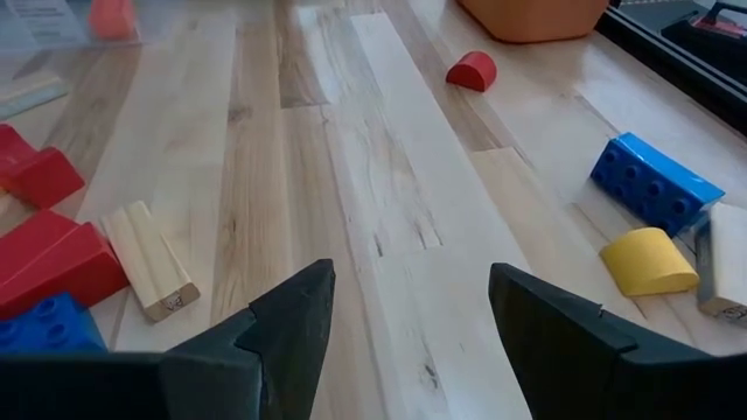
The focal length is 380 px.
If y grows downward from the top of the photo, does the blue block at [668, 196] have a smaller y than the yellow block at [649, 268]?
=> yes
Someone sees this photo reflected in a mirror. Which half, left or right, should they look at to find the yellow block at [649, 268]?
=> left
Which side edge of the image, left or right, would the blue block at [668, 196] reach first if pushed sideways along the shortest route out?
=> right
